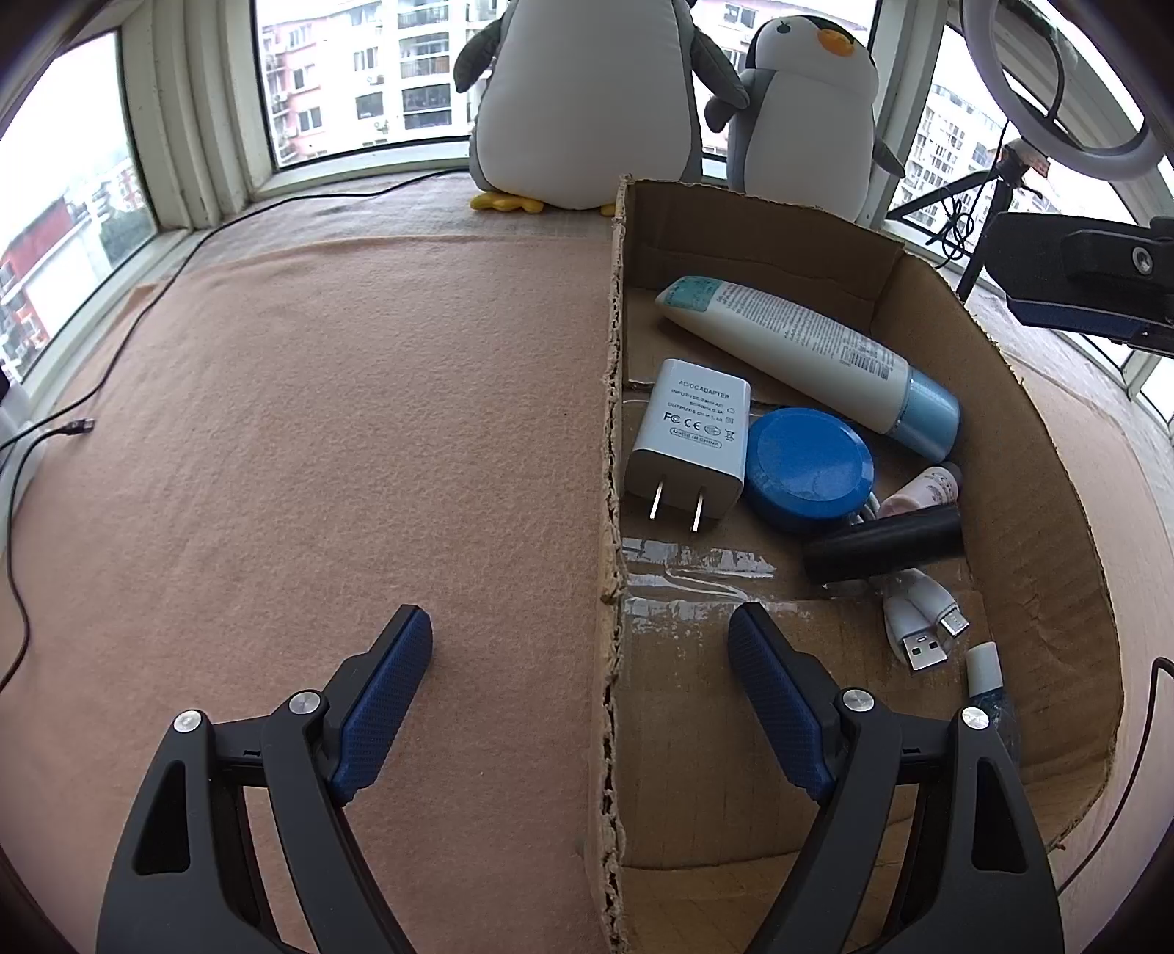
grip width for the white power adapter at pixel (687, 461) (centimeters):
3.3
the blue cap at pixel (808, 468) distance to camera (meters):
0.133
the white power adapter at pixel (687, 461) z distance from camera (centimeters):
12.5
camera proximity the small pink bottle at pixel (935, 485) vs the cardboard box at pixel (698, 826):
cardboard box
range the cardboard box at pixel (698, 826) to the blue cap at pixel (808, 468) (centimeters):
11.3
